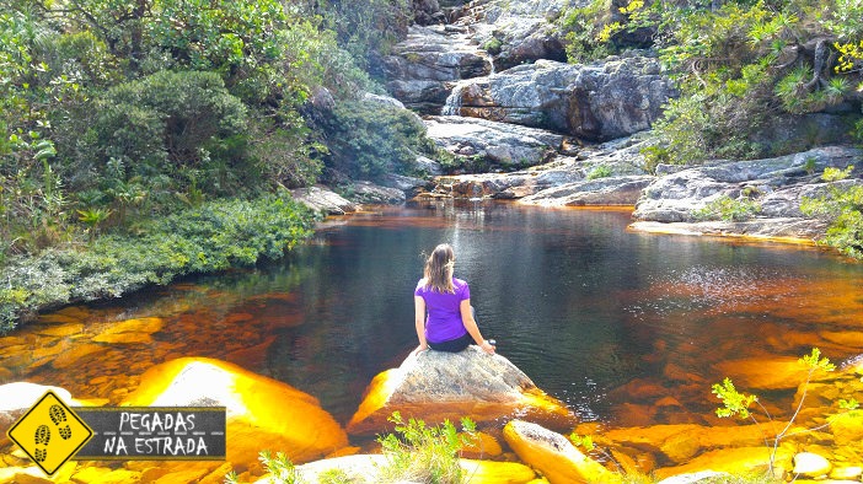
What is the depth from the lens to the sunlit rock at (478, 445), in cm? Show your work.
Edge pixels: (460, 452), (502, 452)
True span across the line of sight ≈ 37.8 cm
Span in pixels = 502 - 460 = 42 px
Focal length ≈ 540 px
Distance = focal length * true span / span in pixels = 540 * 37.8 / 42 = 486.0 cm
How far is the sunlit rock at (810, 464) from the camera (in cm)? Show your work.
Edge pixels: (793, 463), (831, 466)
True span across the line of sight ≈ 29.2 cm
Span in pixels = sqrt((831 - 793)^2 + (466 - 463)^2) = 38 px
Distance = focal length * true span / span in pixels = 540 * 29.2 / 38 = 414.9 cm
